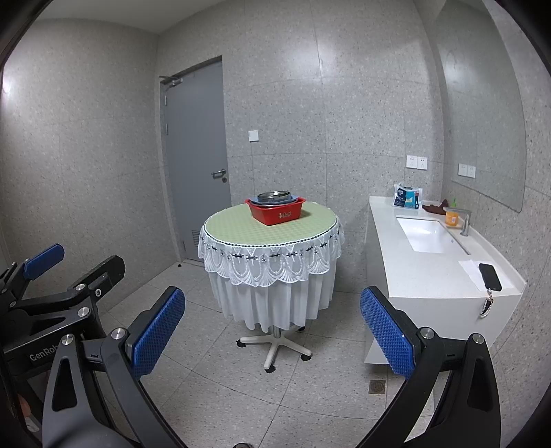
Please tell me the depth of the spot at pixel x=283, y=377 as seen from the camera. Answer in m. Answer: That's 1.04 m.
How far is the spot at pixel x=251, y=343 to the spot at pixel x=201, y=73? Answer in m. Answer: I'd say 2.31 m.
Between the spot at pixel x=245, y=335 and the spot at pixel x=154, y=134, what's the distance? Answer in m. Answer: The distance is about 2.12 m.
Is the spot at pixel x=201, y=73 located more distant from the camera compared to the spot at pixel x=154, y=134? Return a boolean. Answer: false
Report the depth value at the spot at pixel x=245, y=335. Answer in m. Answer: About 1.38 m.
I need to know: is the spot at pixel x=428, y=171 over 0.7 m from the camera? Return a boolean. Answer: true
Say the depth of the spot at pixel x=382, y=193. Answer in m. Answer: That's 1.34 m.
